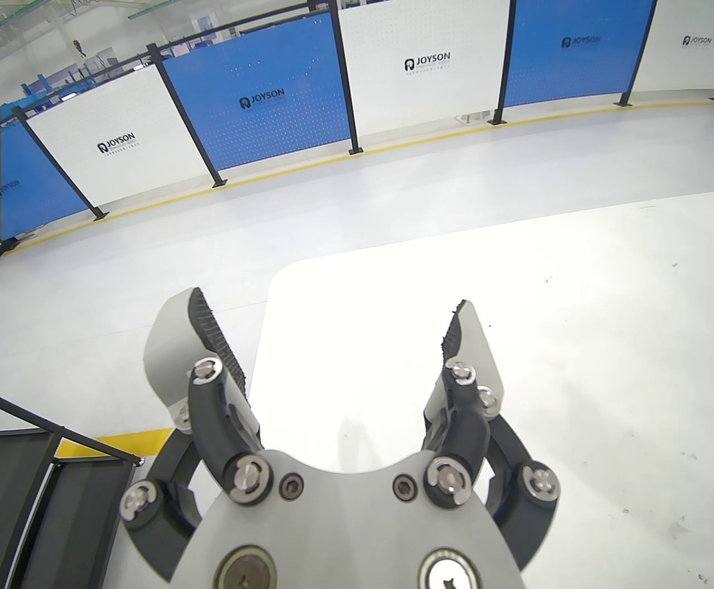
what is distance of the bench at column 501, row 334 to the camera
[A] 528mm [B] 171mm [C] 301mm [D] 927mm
[C]
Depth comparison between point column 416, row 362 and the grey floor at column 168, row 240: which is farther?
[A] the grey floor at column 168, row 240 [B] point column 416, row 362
[A]
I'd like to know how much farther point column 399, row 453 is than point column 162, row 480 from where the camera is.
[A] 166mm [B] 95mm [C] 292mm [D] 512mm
[A]
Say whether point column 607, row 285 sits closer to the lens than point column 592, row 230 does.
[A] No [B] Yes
[B]
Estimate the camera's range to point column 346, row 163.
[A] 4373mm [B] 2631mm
[B]
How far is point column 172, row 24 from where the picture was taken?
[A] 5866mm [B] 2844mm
[B]
